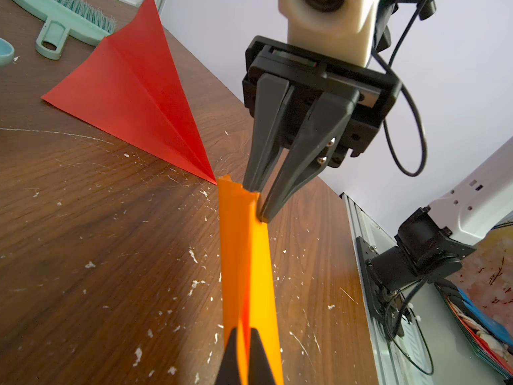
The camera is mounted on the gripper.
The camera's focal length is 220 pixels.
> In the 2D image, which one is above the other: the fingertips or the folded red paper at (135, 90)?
The folded red paper at (135, 90)
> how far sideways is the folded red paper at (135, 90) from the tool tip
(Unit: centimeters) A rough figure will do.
Left: 14 cm
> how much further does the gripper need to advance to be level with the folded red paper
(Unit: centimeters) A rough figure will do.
About 27 cm
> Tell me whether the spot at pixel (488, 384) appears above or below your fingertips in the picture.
Below
